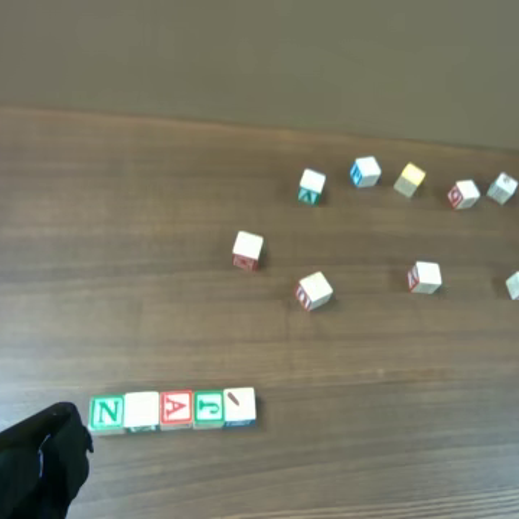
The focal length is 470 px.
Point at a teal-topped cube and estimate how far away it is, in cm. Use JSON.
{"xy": [105, 404], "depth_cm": 42.4}
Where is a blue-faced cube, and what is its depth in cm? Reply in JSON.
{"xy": [315, 179], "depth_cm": 61.5}
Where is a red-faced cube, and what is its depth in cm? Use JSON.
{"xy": [247, 250], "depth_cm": 53.9}
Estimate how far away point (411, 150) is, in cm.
73.0
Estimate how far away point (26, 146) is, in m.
0.572
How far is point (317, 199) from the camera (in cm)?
63.6
